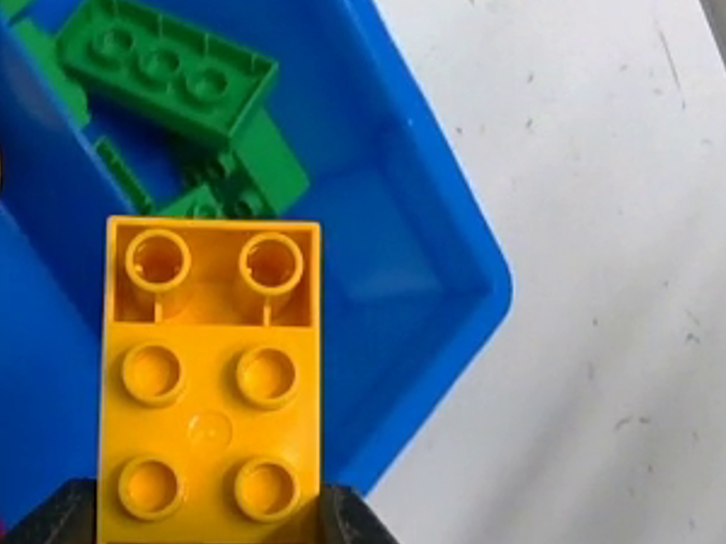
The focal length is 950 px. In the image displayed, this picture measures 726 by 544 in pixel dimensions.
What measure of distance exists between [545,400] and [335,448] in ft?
0.711

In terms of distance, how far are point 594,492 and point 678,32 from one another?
0.889 ft

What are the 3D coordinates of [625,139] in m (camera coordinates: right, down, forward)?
(0.136, -0.068, 0.534)

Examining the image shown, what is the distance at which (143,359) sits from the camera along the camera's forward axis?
0.129 meters

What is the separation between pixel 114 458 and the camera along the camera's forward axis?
0.125 m

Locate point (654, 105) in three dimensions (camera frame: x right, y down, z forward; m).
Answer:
(0.157, -0.089, 0.558)

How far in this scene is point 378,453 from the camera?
0.262 m

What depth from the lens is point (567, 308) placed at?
48.2 cm

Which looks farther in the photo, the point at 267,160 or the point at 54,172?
the point at 267,160

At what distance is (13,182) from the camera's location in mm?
264

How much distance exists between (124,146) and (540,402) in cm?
24.5

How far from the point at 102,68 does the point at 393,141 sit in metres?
0.089

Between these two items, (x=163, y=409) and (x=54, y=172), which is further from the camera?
(x=54, y=172)

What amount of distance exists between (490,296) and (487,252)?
0.044 feet

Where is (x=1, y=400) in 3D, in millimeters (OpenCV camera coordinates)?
(-106, 37, 267)

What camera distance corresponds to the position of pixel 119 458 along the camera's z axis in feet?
0.411

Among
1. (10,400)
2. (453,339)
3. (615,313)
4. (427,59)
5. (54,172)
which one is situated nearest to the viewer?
(54,172)

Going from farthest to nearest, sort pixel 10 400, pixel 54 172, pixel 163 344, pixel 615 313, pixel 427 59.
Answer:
1. pixel 615 313
2. pixel 427 59
3. pixel 10 400
4. pixel 54 172
5. pixel 163 344

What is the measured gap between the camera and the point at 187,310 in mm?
138

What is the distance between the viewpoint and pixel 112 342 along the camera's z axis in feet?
0.420

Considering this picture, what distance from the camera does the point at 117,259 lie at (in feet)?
0.442

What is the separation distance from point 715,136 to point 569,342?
0.199 metres

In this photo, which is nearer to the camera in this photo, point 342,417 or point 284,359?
point 284,359
